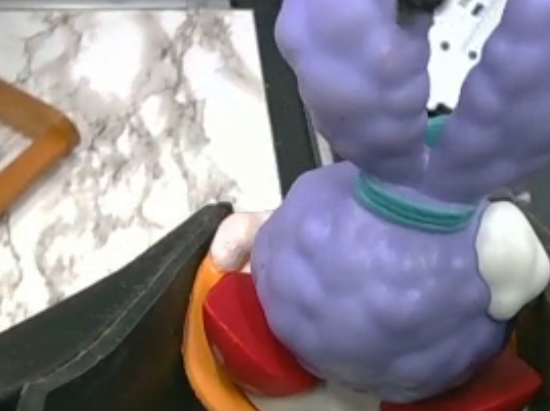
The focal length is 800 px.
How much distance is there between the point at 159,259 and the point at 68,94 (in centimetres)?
57.5

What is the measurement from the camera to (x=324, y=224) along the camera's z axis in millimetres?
96

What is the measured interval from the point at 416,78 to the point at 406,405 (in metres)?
0.044

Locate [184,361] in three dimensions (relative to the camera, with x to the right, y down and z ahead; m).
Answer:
(-0.012, 0.020, 0.112)

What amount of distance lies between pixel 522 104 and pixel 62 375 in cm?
5.2

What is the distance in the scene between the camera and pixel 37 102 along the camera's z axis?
0.603 meters

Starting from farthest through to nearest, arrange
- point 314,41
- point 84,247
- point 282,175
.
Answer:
point 282,175, point 84,247, point 314,41

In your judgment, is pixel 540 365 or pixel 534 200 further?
pixel 534 200

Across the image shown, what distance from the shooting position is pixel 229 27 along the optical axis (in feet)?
2.386

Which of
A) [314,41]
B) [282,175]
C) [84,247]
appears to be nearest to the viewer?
[314,41]

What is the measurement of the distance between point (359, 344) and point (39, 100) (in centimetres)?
54.8

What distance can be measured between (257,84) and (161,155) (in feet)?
0.360

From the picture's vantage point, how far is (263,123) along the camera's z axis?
26.21 inches

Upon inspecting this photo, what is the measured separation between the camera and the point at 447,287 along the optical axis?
92 mm

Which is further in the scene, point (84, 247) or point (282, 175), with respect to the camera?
point (282, 175)

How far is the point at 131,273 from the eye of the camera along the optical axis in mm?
113

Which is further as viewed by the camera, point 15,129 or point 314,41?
point 15,129

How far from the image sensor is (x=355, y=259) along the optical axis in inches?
3.64

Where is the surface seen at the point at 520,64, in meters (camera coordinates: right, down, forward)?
(0.024, -0.014, 0.077)

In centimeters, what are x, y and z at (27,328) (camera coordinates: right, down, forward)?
(-2.7, 1.4, 9.7)

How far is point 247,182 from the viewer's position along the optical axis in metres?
0.629

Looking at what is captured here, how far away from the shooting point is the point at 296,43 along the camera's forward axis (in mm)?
83
